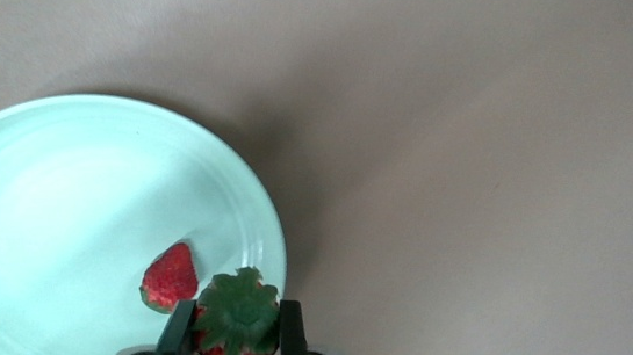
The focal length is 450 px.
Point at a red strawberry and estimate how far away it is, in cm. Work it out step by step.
Position in the image: (170, 280)
Endpoints: (144, 302), (192, 263)
Apparent span = sqrt((192 - 144)^2 + (302 - 263)^2) = 62 px
Physical span: about 3.3 cm
Distance = focal length * physical span / apparent span = 450 * 3.3 / 62 = 24.0 cm
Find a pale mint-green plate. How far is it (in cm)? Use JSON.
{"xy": [37, 218], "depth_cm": 24.7}
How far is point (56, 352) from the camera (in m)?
0.267
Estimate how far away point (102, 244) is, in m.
0.256
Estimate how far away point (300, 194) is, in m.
0.271
